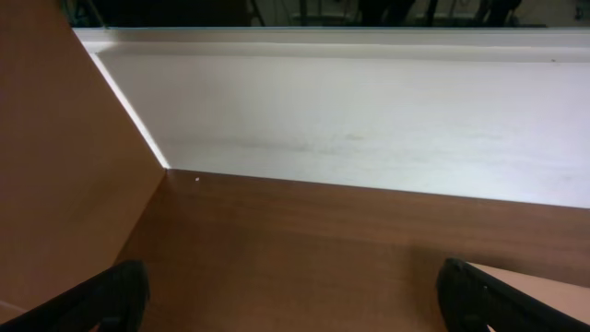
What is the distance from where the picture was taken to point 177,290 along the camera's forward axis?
2.087ft

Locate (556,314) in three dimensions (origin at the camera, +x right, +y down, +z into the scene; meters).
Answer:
(0.053, 0.030, 0.061)

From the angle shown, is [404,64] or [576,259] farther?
[576,259]

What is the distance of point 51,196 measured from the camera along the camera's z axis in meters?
0.544

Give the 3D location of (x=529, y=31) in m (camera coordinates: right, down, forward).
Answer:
(0.352, -0.204, 0.447)

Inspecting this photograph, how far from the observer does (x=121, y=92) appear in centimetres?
67.9

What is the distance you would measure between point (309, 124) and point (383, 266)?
0.341 metres

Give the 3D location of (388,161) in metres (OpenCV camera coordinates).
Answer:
(0.212, -0.011, 0.691)

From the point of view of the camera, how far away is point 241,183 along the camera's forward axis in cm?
81.6

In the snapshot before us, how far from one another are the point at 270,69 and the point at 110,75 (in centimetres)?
36.6

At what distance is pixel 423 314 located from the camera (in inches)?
22.33

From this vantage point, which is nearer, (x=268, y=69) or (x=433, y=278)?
(x=268, y=69)

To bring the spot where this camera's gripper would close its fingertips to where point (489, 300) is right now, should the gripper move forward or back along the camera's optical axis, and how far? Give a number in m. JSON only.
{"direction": "back", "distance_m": 0.024}

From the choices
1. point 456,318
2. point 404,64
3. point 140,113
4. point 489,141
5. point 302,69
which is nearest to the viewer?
point 456,318

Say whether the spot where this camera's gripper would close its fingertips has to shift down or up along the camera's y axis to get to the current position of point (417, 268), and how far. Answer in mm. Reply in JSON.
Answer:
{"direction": "down", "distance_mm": 181}

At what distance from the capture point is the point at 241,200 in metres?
0.781

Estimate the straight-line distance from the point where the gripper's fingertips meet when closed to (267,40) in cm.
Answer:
50.3

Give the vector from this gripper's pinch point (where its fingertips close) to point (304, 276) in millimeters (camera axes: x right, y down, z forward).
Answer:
(18, 199, 540)

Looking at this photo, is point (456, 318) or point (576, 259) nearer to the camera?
point (456, 318)

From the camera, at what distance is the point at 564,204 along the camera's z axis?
69.3 cm

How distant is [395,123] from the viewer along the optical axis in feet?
1.976

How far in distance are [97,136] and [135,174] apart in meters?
0.147

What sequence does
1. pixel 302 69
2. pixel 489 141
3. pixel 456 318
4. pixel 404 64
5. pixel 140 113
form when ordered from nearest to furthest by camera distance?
1. pixel 456 318
2. pixel 404 64
3. pixel 302 69
4. pixel 489 141
5. pixel 140 113

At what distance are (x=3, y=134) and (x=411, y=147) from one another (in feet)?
2.402

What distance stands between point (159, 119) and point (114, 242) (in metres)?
0.307

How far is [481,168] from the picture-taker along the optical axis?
0.654m

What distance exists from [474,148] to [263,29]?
19.02 inches
